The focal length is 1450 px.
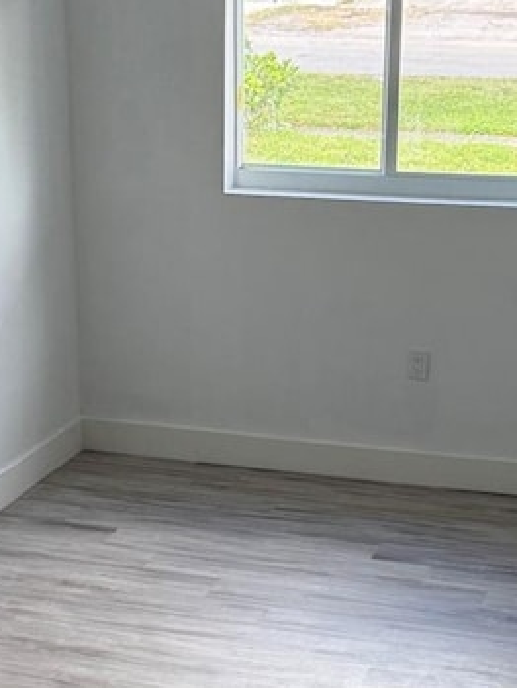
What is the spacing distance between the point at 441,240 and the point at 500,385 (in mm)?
556

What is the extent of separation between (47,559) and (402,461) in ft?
4.68

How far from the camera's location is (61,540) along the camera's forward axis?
15.9 feet

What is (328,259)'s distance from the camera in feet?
17.3

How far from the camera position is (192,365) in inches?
218

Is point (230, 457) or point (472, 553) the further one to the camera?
point (230, 457)

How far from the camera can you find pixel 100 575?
4547 millimetres

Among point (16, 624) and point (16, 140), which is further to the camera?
point (16, 140)

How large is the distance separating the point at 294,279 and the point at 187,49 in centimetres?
88

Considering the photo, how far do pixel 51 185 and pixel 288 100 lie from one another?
0.90 meters

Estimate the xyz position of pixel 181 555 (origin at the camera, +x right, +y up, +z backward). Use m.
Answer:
(-0.25, -0.69, -4.70)

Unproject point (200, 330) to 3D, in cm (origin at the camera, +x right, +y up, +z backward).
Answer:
(-22, 5, -550)

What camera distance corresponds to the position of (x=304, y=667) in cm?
393

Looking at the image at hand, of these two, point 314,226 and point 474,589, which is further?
point 314,226

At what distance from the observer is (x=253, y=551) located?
4746 mm

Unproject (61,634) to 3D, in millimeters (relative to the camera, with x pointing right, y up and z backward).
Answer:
(-567, -832, -4122)

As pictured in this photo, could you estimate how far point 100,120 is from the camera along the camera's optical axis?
5430mm

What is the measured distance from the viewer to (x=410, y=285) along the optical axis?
522cm

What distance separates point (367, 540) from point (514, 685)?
110 centimetres

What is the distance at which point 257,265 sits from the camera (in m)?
5.37

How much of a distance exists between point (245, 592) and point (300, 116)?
181 centimetres
